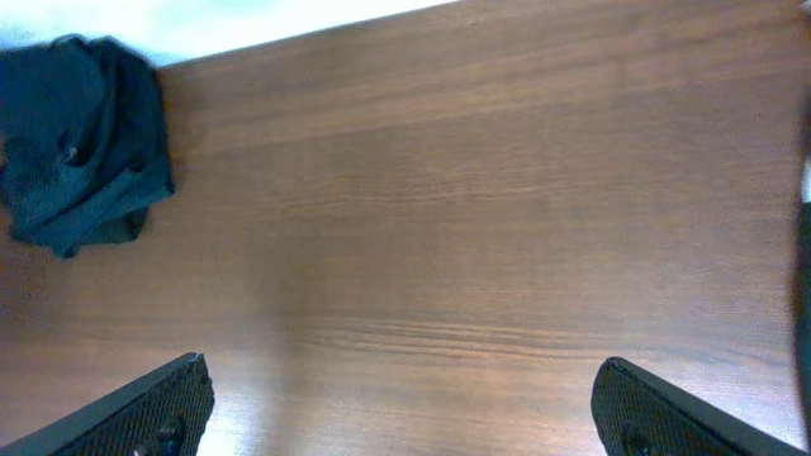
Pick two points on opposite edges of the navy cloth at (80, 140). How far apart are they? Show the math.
Physical span: about 28.5 cm
Edges: (66, 39), (94, 242)
Span in pixels = sqrt((94 - 66)^2 + (242 - 39)^2) = 205 px
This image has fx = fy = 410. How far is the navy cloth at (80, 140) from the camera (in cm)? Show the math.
Distance = focal length * physical span / span in pixels = 410 * 28.5 / 205 = 57.0 cm
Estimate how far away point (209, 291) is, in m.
0.563
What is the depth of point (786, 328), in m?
0.371
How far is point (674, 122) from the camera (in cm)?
41.9
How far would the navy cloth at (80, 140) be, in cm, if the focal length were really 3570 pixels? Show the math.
Distance = focal length * physical span / span in pixels = 3570 * 28.5 / 205 = 496.3 cm
